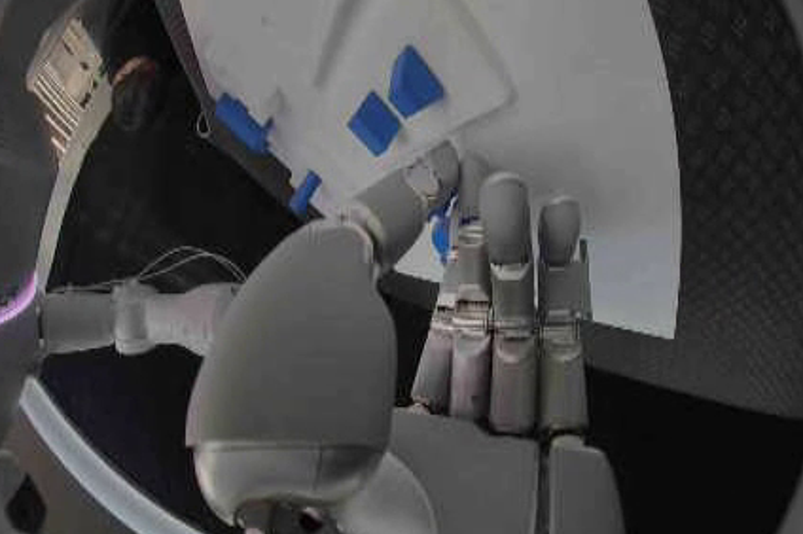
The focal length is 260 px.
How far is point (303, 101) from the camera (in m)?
0.17
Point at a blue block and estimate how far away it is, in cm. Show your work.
Position in the image: (415, 88)
Opposite edges: (394, 63), (425, 104)
Size in the image = √((425 − 394)² + (104 − 63)²) = 51 px
Physical size ≈ 1.7 cm
Depth = focal length × physical size / size in the image = 260 × 1.7 / 51 = 8.7 cm
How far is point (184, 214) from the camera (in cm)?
89.3
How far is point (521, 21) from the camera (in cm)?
6.3
